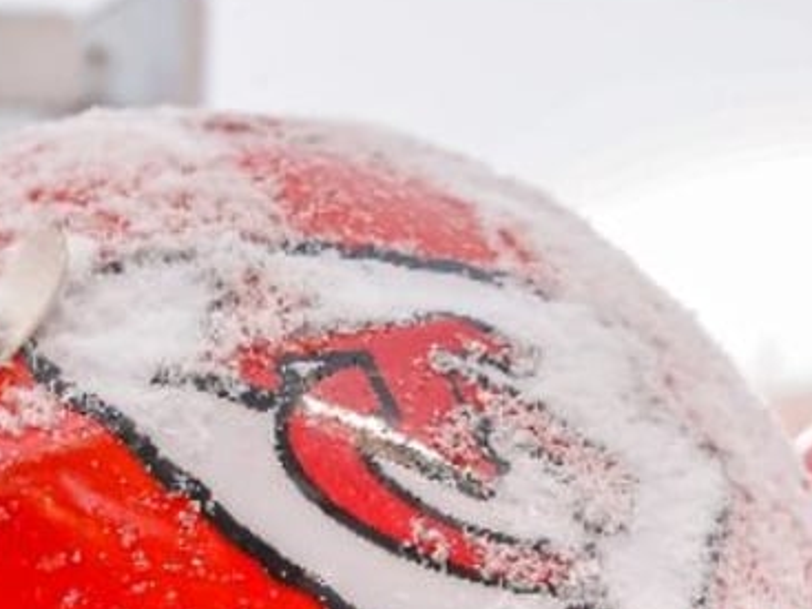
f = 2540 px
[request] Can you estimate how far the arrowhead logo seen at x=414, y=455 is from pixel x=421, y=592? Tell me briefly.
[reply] Taking depth into account, pixel x=421, y=592 and the arrowhead logo seen at x=414, y=455 are 0.029 m apart.
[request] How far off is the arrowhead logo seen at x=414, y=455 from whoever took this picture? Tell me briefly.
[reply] The arrowhead logo seen at x=414, y=455 has a depth from the camera of 0.513 m.
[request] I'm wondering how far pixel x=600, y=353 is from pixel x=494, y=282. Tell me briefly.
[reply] Pixel x=600, y=353 lies at a distance from pixel x=494, y=282 of about 0.027 m.
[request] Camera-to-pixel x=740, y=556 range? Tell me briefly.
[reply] Measured from the camera, pixel x=740, y=556 is 0.529 m away.
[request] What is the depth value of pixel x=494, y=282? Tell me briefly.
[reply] In this image, the depth of pixel x=494, y=282 is roughly 0.544 m.
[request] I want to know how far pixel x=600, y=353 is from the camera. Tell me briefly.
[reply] The distance from the camera to pixel x=600, y=353 is 0.540 m.
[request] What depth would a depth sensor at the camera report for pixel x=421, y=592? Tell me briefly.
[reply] Relative to the camera, pixel x=421, y=592 sits at a depth of 0.503 m.
